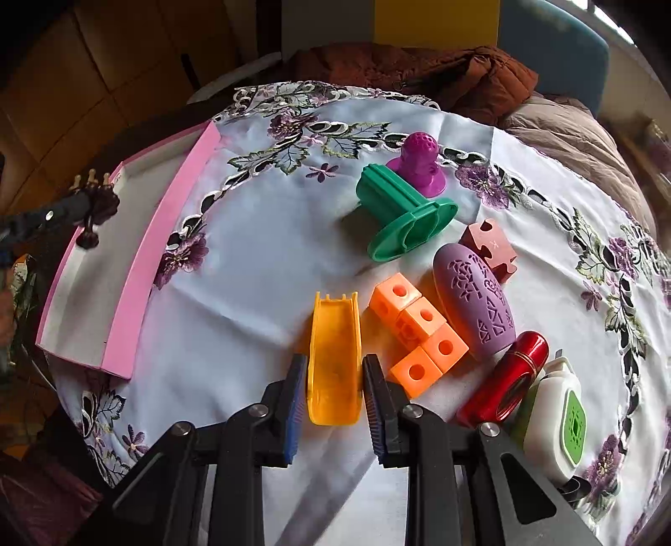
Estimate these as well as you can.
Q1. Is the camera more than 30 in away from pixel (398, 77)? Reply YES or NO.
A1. NO

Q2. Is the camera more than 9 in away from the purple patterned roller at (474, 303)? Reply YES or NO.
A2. NO

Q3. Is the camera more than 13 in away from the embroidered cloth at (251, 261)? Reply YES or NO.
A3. NO

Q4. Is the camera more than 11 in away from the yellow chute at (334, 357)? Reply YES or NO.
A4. NO

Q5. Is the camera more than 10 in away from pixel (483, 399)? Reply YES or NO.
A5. NO

